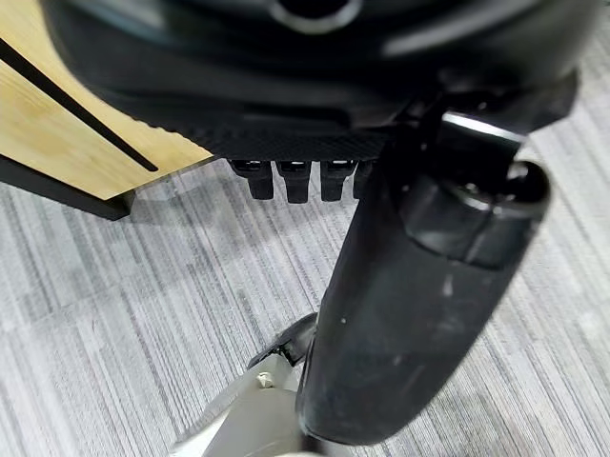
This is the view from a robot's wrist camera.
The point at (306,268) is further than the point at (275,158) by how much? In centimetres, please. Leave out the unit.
53.1
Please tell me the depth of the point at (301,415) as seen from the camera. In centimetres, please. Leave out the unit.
9.1
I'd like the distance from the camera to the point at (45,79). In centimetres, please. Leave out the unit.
29.3
